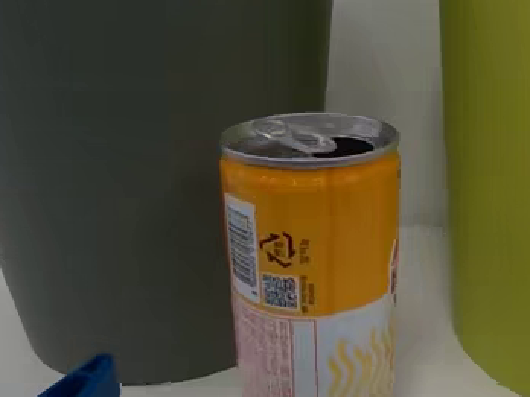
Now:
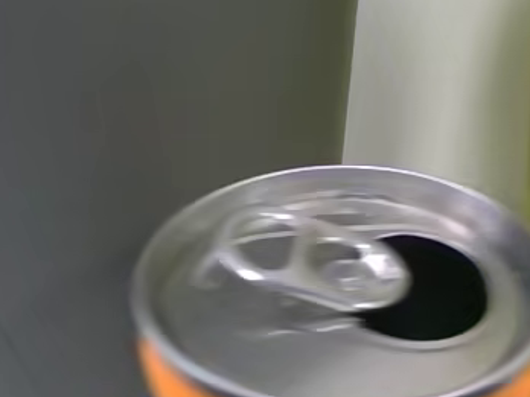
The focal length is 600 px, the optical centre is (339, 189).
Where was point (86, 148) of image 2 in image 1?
[168, 116]
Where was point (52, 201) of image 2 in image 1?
[147, 147]
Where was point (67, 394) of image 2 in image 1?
[141, 284]
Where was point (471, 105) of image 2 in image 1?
[429, 132]
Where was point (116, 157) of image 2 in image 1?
[184, 122]
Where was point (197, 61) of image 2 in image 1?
[230, 69]
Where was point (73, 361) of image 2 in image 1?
[148, 259]
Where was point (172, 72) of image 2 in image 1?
[216, 74]
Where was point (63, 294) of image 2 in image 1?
[146, 209]
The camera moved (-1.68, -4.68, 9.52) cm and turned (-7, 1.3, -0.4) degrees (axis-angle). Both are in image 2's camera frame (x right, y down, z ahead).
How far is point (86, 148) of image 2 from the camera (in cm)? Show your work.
Match in image 1: (168, 116)
Lens distortion: small
With the camera's turn undone = (168, 116) rotated by (7, -1.3, 0.4) degrees = (150, 38)
Parallax in y = 38 − 148 = -110 px
Pixels from centre = 38 − 189 = -151 px
Depth = (focal length × move down − pixels from centre × move ahead) / parallax = (600 × (-4.68) − (-151) × 9.52) / (-110) = (-2808 − (-1437.52)) / (-110) = -1370.48 / (-110) = 12.5 cm
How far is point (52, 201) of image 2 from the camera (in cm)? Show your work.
Match in image 1: (147, 147)
Lens distortion: small
With the camera's turn undone = (147, 147) rotated by (7, -1.3, 0.4) degrees = (129, 70)
Parallax in y = 70 − 201 = -131 px
Pixels from centre = 70 − 189 = -119 px
Depth = (focal length × move down − pixels from centre × move ahead) / parallax = (600 × (-4.68) − (-119) × 9.52) / (-131) = (-2808 − (-1132.88)) / (-131) = -1675.12 / (-131) = 12.8 cm
